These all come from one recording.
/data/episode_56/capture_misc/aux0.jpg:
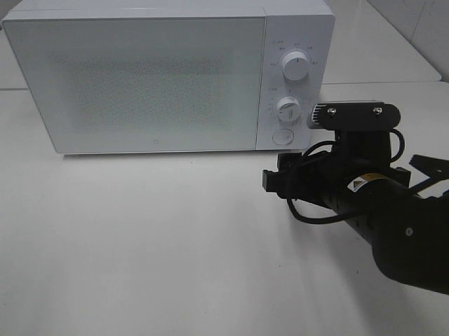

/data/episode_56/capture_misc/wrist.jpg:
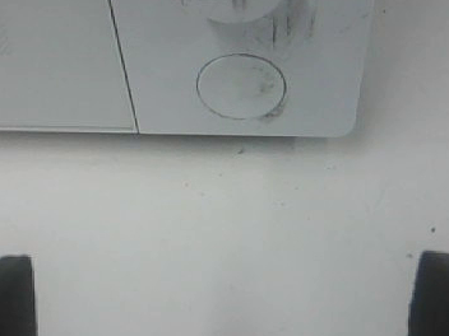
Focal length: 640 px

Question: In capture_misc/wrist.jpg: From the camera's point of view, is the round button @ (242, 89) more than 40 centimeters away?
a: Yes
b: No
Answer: b

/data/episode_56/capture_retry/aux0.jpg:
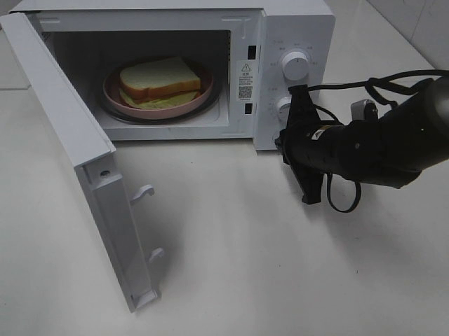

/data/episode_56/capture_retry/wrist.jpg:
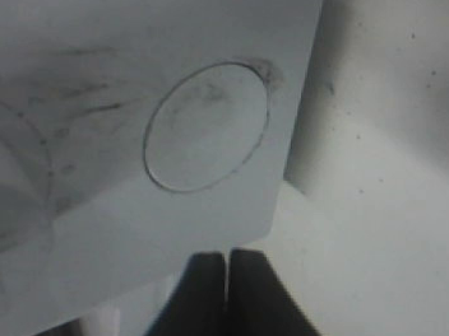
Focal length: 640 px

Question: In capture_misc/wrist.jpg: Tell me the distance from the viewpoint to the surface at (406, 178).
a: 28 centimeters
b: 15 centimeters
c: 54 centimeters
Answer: a

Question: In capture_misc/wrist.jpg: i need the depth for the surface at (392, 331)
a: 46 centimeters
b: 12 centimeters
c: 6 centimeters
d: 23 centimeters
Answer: d

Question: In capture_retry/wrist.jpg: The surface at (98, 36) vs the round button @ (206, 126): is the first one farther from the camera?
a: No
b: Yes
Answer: a

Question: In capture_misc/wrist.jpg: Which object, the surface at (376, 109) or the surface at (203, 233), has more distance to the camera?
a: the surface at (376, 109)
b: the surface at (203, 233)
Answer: a

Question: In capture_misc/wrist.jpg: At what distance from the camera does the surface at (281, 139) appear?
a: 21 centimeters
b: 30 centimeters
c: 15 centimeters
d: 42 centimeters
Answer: b

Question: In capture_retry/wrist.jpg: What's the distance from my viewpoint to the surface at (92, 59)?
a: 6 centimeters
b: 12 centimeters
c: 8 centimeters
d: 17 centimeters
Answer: b

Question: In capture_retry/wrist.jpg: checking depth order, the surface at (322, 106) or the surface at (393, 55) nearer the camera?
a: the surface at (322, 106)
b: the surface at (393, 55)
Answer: b

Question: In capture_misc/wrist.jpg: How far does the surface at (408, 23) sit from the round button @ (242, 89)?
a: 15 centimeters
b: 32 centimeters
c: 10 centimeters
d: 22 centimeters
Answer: a

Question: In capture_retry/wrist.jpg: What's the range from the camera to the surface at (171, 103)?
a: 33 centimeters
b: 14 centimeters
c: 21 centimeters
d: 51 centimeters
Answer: b

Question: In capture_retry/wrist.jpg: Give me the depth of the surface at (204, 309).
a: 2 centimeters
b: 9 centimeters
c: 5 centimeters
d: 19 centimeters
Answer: b

